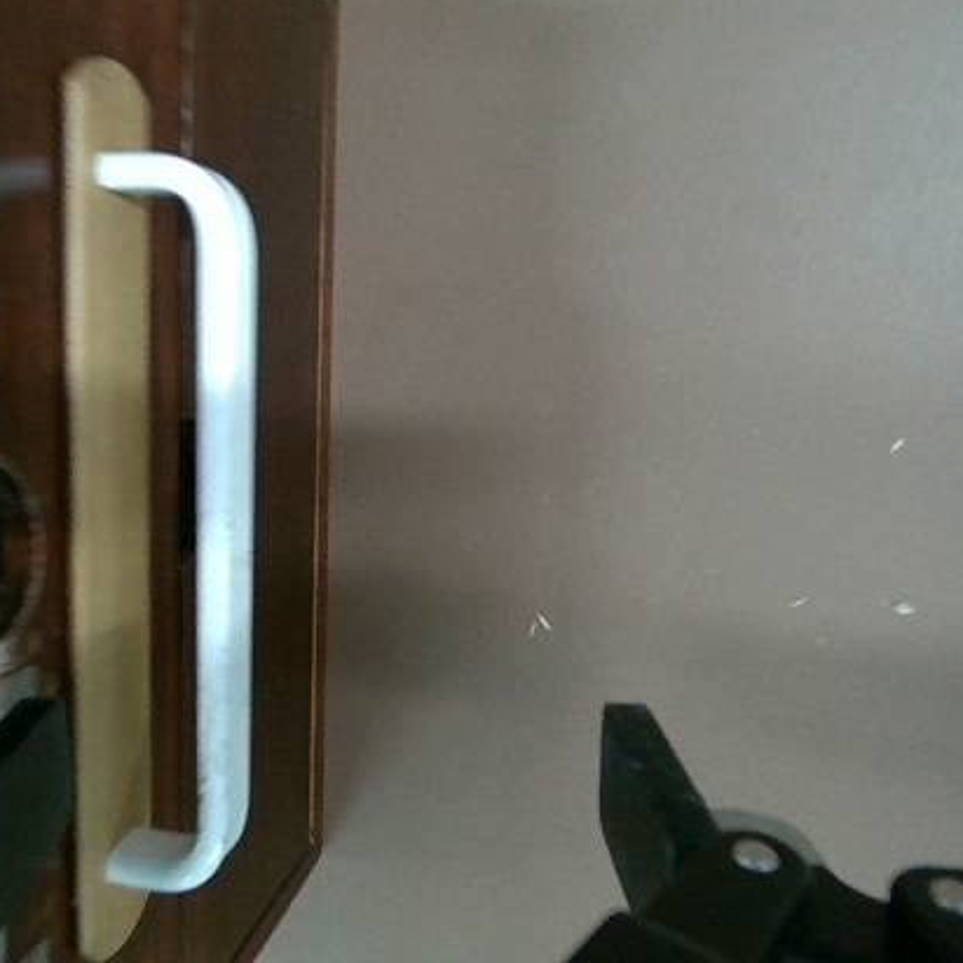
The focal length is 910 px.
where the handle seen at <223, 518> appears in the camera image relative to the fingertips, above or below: above
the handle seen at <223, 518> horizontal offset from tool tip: 0.025 meters left
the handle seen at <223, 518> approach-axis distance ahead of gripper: 0.030 meters
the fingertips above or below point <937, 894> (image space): above
